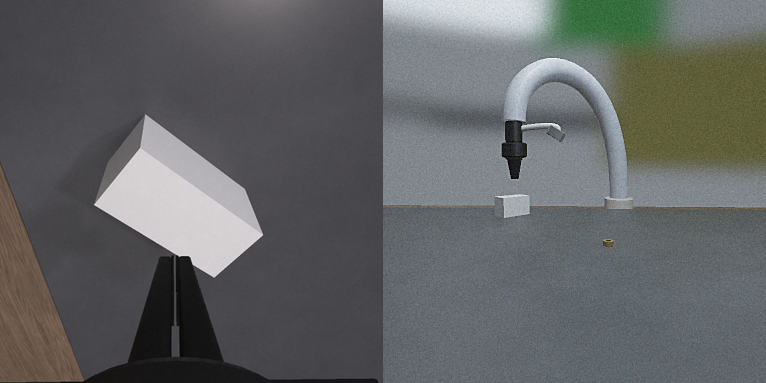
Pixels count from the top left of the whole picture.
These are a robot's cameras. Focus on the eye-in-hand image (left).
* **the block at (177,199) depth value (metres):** 0.16
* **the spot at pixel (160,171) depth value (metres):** 0.16
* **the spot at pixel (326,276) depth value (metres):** 0.26
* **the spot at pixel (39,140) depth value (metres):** 0.19
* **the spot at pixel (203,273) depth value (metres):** 0.25
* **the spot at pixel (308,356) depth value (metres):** 0.31
